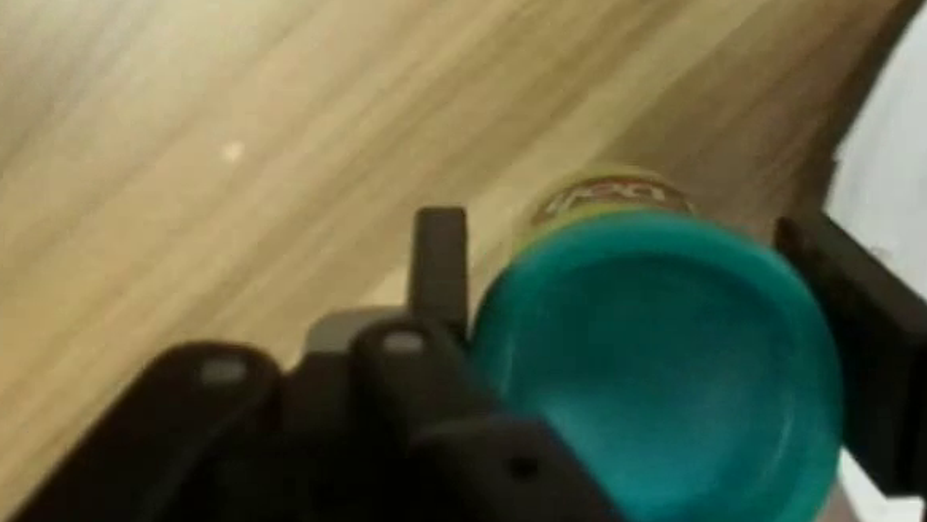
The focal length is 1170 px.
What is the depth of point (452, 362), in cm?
12.2
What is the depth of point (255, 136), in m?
0.245
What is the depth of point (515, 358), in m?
0.155
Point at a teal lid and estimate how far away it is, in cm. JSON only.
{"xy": [654, 339], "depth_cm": 15.3}
